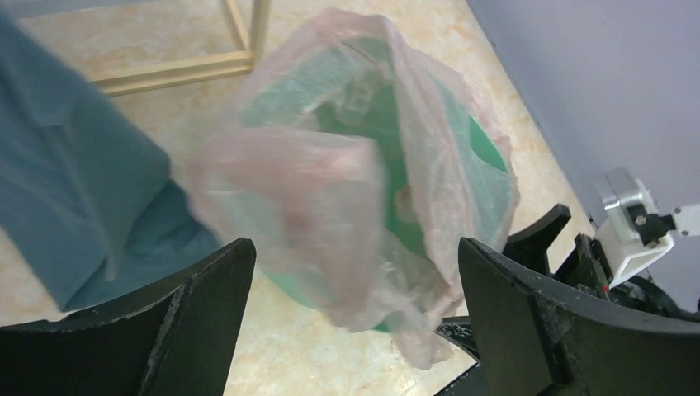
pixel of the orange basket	Not in the image.
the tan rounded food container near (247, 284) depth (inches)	Not in the image.
